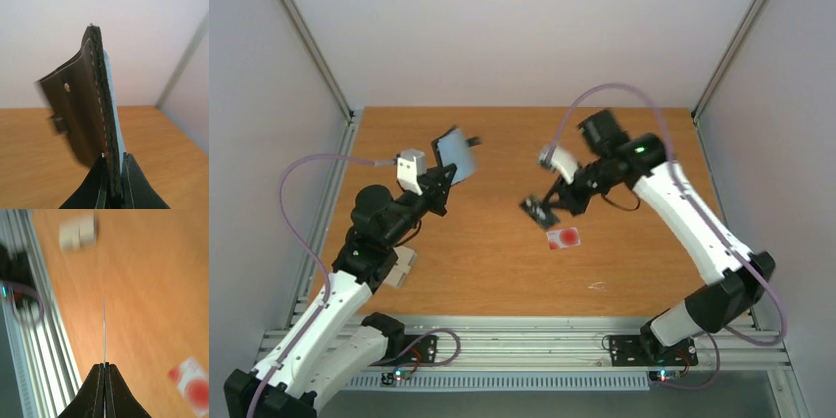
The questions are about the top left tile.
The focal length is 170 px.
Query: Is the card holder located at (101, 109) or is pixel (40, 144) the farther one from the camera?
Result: pixel (40, 144)
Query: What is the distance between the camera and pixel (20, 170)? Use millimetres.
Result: 410
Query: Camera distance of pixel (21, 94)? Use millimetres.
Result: 566
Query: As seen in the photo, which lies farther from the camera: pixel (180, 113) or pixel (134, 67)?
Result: pixel (180, 113)
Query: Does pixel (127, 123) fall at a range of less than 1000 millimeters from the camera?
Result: yes
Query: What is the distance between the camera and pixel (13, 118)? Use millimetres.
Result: 542
